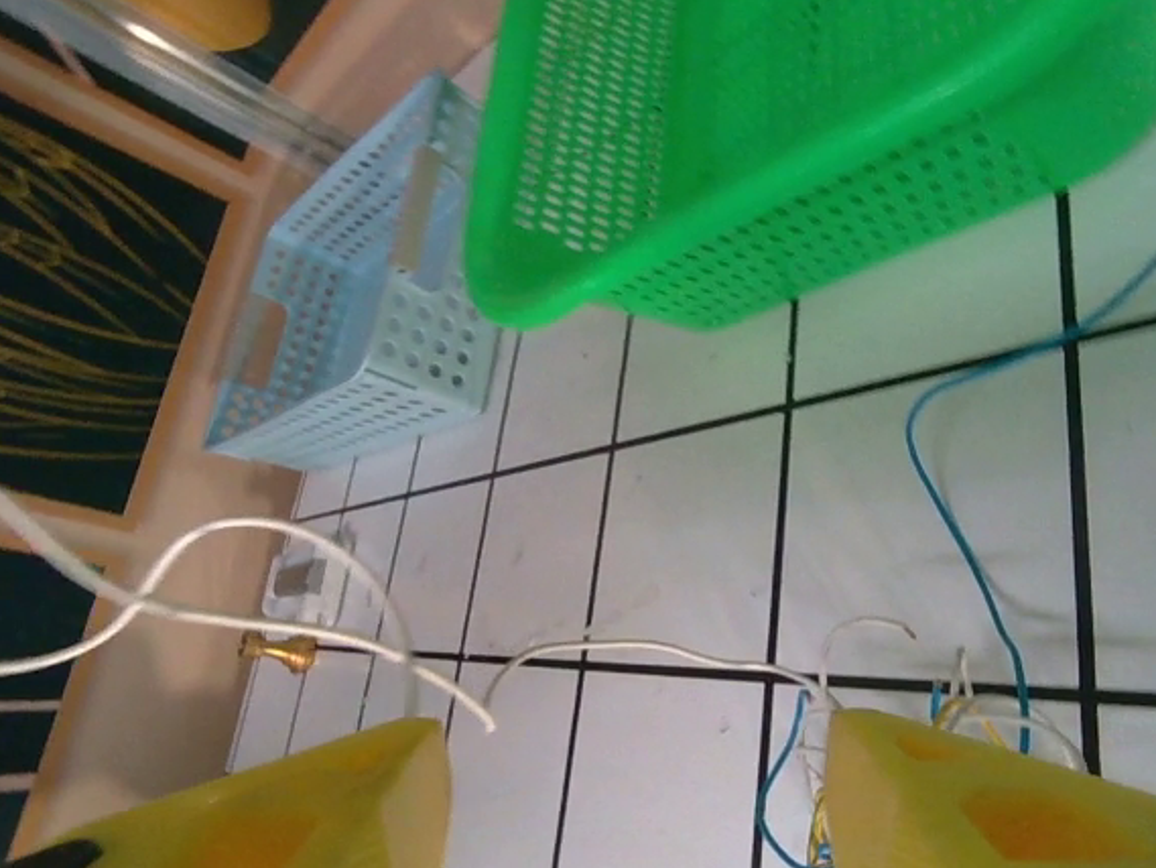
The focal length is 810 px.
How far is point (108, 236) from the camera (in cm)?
68.1
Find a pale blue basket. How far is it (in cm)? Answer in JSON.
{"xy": [382, 360], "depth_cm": 42.9}
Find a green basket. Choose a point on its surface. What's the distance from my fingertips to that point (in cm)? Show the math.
Where the fingertips would meet: at (632, 758), depth: about 9.3 cm
Green basket: at (712, 139), depth: about 38.3 cm
Ahead = object depth - fingertip depth = 38.3 - 9.3 = 29.0 cm
Right of the fingertips: about 4.4 cm
Down from the fingertips: about -18.9 cm
Straight-line distance = sqrt(ahead^2 + right^2 + down^2) = sqrt(29.0^2 + 4.4^2 + (-18.9)^2) = 34.9 cm
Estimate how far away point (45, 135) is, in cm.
65.9
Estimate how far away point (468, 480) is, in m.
0.47
